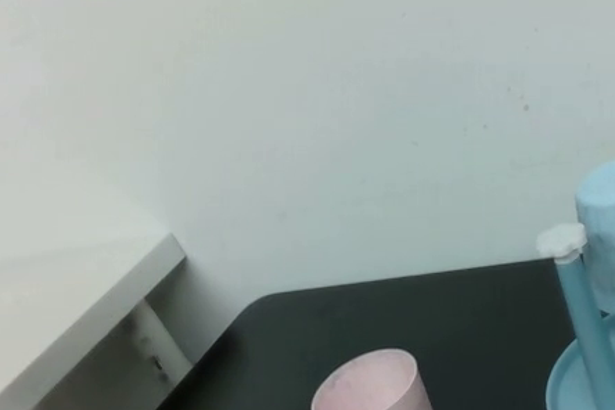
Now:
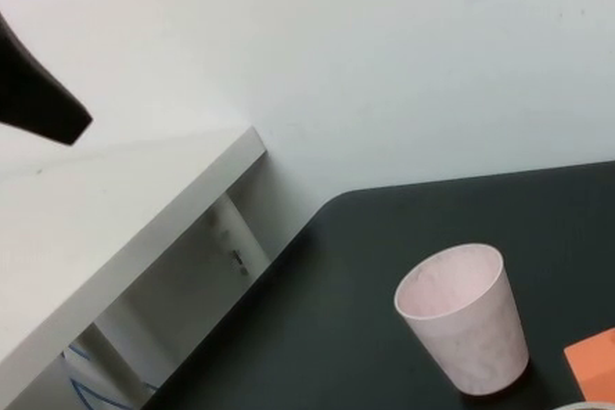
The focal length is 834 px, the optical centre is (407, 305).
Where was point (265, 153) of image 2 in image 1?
[185, 258]
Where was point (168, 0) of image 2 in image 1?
[85, 114]
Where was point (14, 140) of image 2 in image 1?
out of view
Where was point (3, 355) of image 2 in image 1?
out of view
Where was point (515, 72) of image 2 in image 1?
[427, 179]
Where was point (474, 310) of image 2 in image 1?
out of view
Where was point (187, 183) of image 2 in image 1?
[104, 291]
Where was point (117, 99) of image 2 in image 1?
[32, 208]
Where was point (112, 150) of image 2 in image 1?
[28, 258]
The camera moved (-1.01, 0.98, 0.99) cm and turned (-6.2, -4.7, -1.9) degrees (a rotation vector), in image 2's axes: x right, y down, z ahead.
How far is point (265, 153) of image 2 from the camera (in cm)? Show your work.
In image 1: (185, 258)
Lens distortion: small
With the camera's turn undone = (185, 258) rotated by (6.2, 4.7, 1.9) degrees = (258, 162)
Parallax in y = 162 - 153 = 9 px, too small to triangulate
Depth by eye ≈ 100.6 cm
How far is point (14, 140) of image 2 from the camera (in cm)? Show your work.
In image 1: out of view, so can't triangulate
Depth by eye ≈ 124.8 cm
